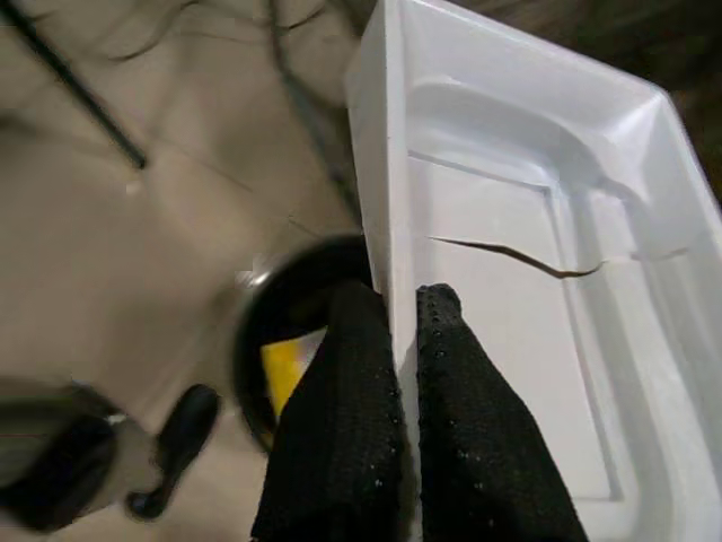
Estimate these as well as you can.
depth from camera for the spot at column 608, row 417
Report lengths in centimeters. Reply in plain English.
The spot at column 608, row 417 sits 13.4 centimeters from the camera.

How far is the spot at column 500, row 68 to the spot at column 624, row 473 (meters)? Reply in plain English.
The segment joining the spot at column 500, row 68 and the spot at column 624, row 473 has a length of 0.128 meters.

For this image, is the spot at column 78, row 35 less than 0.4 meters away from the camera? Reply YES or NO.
NO

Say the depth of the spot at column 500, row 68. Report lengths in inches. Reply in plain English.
The range from the camera to the spot at column 500, row 68 is 5.8 inches.

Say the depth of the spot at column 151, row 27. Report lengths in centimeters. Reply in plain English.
In this image, the depth of the spot at column 151, row 27 is roughly 88.6 centimeters.

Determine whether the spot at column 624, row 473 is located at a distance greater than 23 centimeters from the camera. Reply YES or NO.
NO

